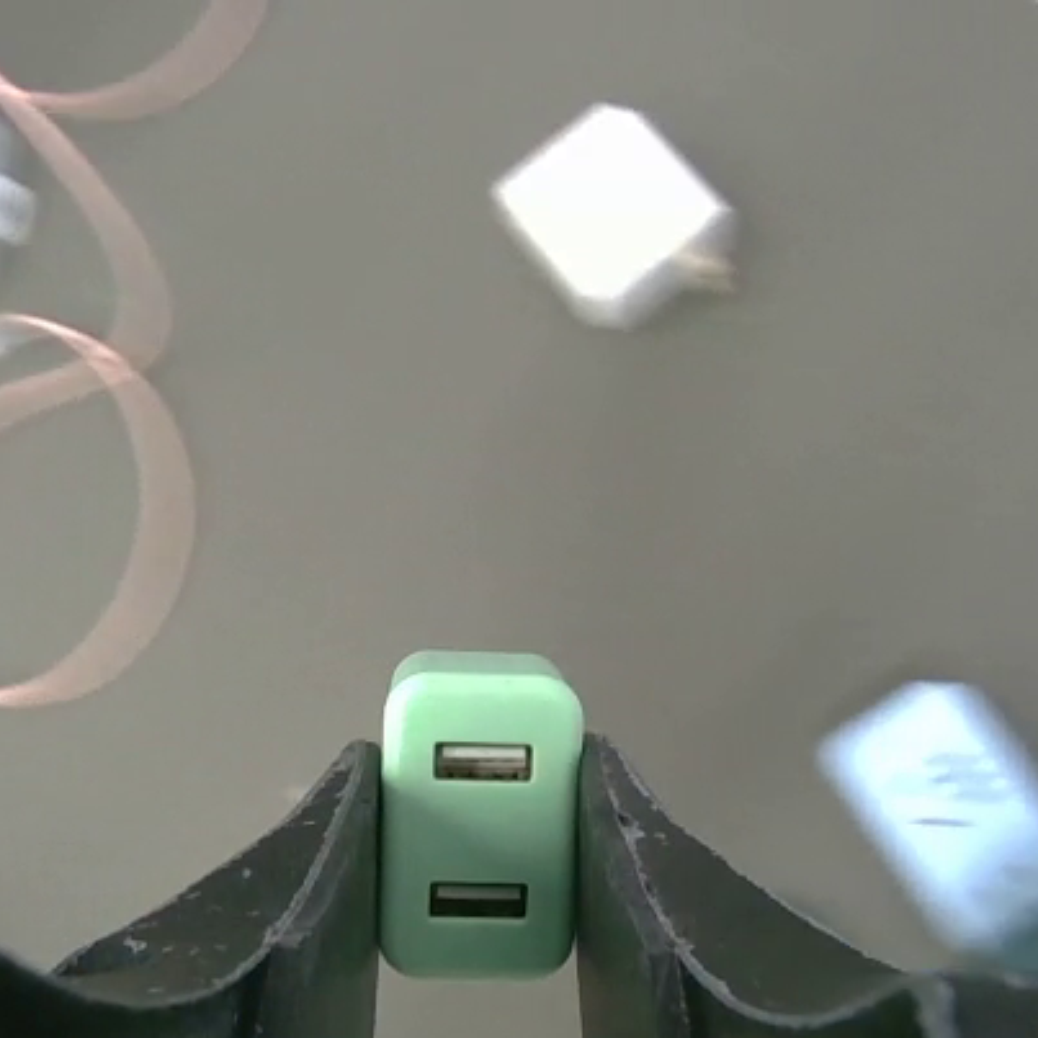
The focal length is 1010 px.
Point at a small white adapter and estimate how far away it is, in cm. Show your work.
Pixel: (627, 230)
Edges: (556, 138), (677, 292)
Apparent size = √((677 - 556)² + (292 - 138)²) = 196 px
Physical size ≈ 7.1 cm
Depth = focal length × physical size / apparent size = 1010 × 7.1 / 196 = 36.6 cm
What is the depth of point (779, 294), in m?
0.374
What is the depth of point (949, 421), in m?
0.354
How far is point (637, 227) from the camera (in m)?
0.357
